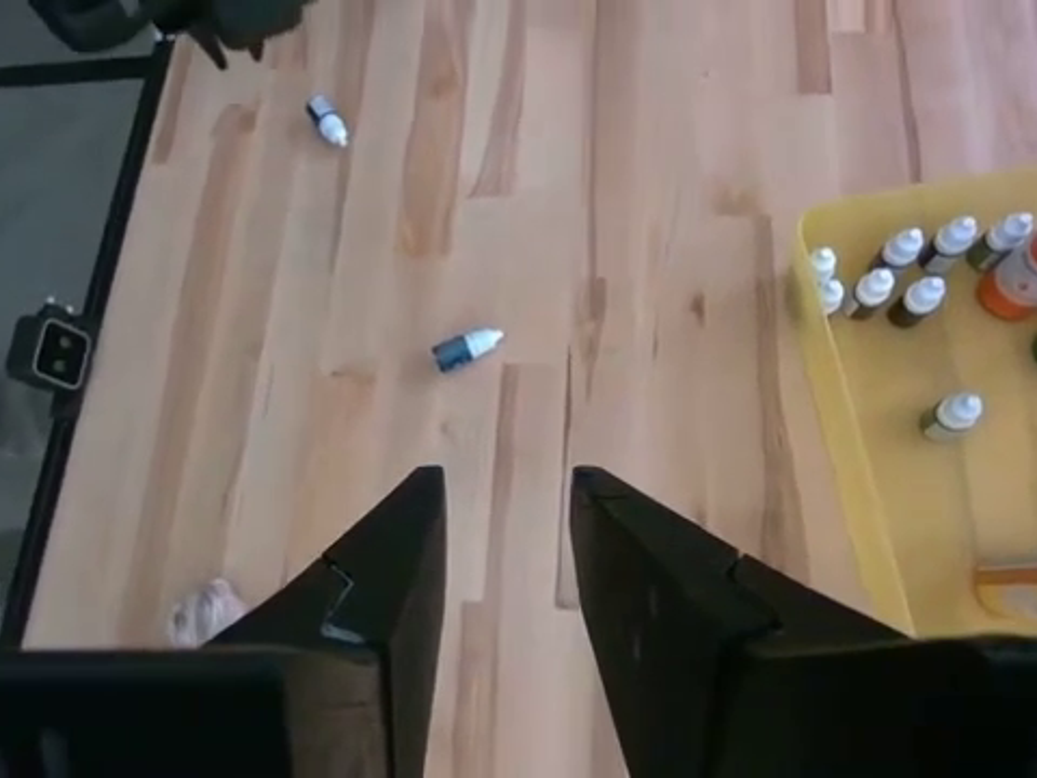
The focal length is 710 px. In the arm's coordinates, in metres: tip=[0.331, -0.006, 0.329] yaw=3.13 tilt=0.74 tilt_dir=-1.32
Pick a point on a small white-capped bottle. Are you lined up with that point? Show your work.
Small white-capped bottle: at (949, 420)
Going straight down, the gripper lands at: (600, 604)
Error right in the image ≈ 0.197 m
Error up in the image ≈ 0.093 m
Image right, in the arm's axes = (cos(yaw), sin(yaw)) = (cos(3.13), sin(3.13)) = (-1.000, 0.012)
Image up, in the arm's axes = (-sin(yaw), cos(yaw)) = (-0.012, -1.000)
Move = error right × image right + error up × image up = 0.197 × (-1.000, 0.012) + 0.093 × (-0.012, -1.000) = (-0.198, -0.091) m
Target = tip + move = (0.331, -0.006) + (-0.198, -0.091) = (0.133, -0.097) m
Distance to move = √((-0.198)² + (-0.091)²) = 0.218 m
Lined up (within 0.02 m)? 0.218 ≥ 0.02, so no
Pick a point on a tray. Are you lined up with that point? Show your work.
Tray: at (1027, 489)
Going straight down, the gripper lands at: (600, 604)
Error right in the image ≈ 0.242 m
Error up in the image ≈ 0.060 m
Image right, in the arm's axes = (cos(yaw), sin(yaw)) = (cos(3.13), sin(3.13)) = (-1.000, 0.012)
Image up, in the arm's axes = (-sin(yaw), cos(yaw)) = (-0.012, -1.000)
Move = error right × image right + error up × image up = 0.242 × (-1.000, 0.012) + 0.060 × (-0.012, -1.000) = (-0.243, -0.057) m
Target = tip + move = (0.331, -0.006) + (-0.243, -0.057) = (0.088, -0.063) m
Distance to move = √((-0.243)² + (-0.057)²) = 0.250 m
Lined up (within 0.02 m)? 0.250 ≥ 0.02, so no
